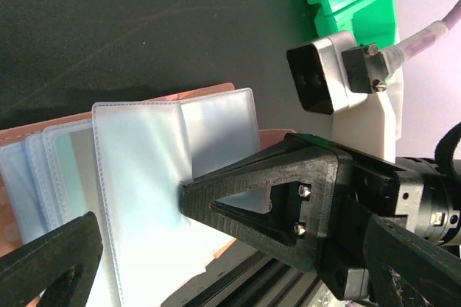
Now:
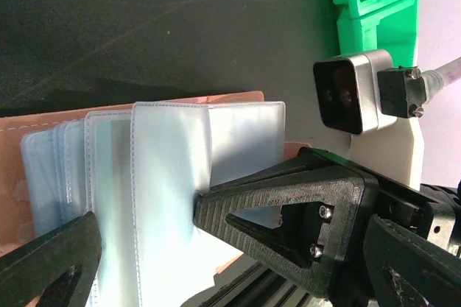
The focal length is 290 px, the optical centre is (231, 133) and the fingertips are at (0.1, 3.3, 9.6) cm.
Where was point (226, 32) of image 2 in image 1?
[200, 38]
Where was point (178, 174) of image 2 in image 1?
[155, 168]
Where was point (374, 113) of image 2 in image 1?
[343, 92]
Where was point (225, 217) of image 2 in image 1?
[210, 204]
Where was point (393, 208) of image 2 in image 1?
[368, 181]
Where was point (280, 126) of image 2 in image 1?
[251, 111]
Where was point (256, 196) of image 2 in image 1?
[237, 181]
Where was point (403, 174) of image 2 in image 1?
[377, 148]
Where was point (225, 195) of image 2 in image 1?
[208, 183]
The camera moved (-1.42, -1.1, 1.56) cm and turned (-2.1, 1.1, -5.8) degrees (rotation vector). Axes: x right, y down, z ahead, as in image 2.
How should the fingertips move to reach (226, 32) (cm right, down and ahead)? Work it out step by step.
In image 1: (200, 38)
Lens distortion: small
Corrected for the turn = (200, 38) rotated by (2.1, -1.1, 5.8) degrees = (204, 23)
Shift in x = 204 - 226 = -22 px
Pixels from centre = 204 - 231 = -27 px
Depth = (focal length * move right - pixels from centre * move ahead) / shift = (290 * (-1.42) - (-27) * 1.56) / (-22) = (-411.8 - (-42.12)) / (-22) = -369.68 / (-22) = 16.8 cm
Right of the camera = (x - centre x) * depth / focal length = (226 - 231) * 16.8 / 290 = -0.3 cm
Down from the camera = (y - centre y) * depth / focal length = (32 - 133) * 16.8 / 290 = -5.9 cm
From the fingertips = (right, down, depth) - fingertips = (-0.3, -5.9, 16.8) - (0.1, 3.3, 9.6) = (-0.4, -9.2, 7.2) cm
Between the fingers? no
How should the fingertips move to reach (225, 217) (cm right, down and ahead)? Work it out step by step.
In image 1: (210, 204)
Lens distortion: small
Corrected for the turn = (210, 204) rotated by (2.1, -1.1, 5.8) degrees = (198, 190)
Shift in x = 198 - 225 = -27 px
Pixels from centre = 198 - 231 = -33 px
Depth = (focal length * move right - pixels from centre * move ahead) / shift = (290 * (-1.42) - (-33) * 1.56) / (-27) = (-411.8 - (-51.48)) / (-27) = -360.32 / (-27) = 13.3 cm
Right of the camera = (x - centre x) * depth / focal length = (225 - 231) * 13.3 / 290 = -0.3 cm
Down from the camera = (y - centre y) * depth / focal length = (217 - 133) * 13.3 / 290 = 3.9 cm
From the fingertips = (right, down, depth) - fingertips = (-0.3, 3.9, 13.3) - (0.1, 3.3, 9.6) = (-0.4, 0.6, 3.7) cm
Between the fingers? no
